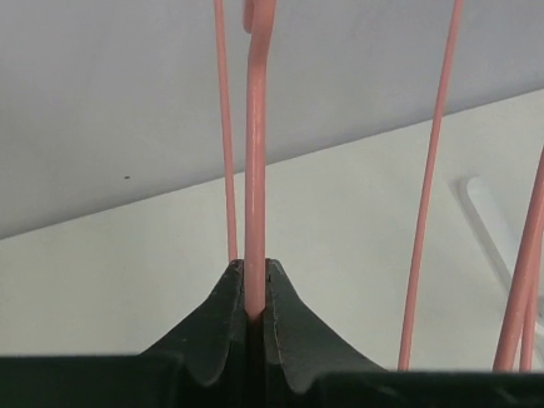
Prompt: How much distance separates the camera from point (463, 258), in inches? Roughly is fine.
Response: That's 23 inches.

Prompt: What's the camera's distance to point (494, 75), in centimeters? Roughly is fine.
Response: I'd say 68 centimeters.

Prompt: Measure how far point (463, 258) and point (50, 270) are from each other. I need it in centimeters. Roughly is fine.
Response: Straight line: 49 centimeters.

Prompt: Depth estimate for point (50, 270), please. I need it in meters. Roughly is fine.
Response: I'd estimate 0.57 meters.

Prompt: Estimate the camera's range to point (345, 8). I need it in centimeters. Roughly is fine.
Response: Looks like 49 centimeters.

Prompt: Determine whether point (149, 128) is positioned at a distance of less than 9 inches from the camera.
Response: No

